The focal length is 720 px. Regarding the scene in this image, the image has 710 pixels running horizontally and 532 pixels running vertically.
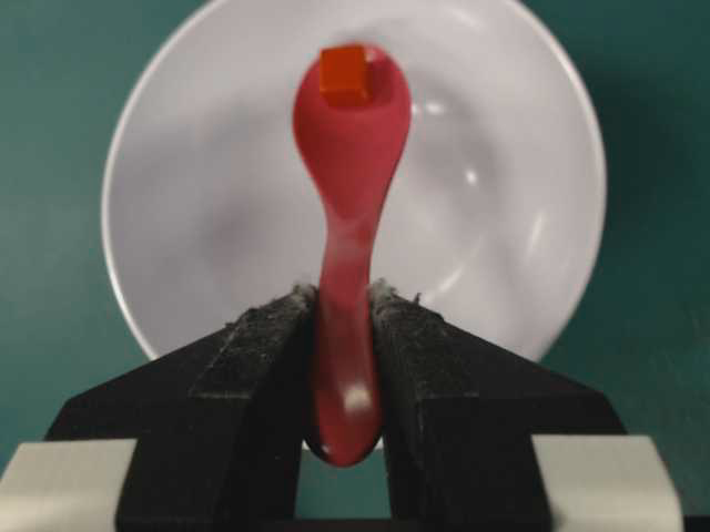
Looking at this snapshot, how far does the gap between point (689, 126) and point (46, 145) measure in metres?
0.263

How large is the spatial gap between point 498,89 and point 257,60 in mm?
84

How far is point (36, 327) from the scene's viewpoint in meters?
0.304

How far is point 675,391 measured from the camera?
0.252m

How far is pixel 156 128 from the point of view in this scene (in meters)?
0.241

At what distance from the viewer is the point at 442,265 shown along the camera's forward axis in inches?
10.20

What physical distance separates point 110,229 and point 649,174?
190 mm

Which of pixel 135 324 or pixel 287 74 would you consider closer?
pixel 135 324

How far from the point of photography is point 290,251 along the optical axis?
10.64 inches

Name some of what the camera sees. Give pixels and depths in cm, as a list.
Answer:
- spoon handle (346, 334): 15.3 cm

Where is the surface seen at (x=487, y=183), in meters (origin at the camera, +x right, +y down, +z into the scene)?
(0.048, -0.032, 0.251)

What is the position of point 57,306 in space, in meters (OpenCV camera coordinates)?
(-0.123, 0.013, 0.303)

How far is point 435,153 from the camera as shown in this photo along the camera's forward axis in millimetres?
264

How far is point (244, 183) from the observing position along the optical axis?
269mm

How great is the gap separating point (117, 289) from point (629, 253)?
0.585ft

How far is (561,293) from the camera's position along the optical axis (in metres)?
0.202

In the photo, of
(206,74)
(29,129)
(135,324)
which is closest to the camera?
(135,324)

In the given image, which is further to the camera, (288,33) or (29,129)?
(29,129)
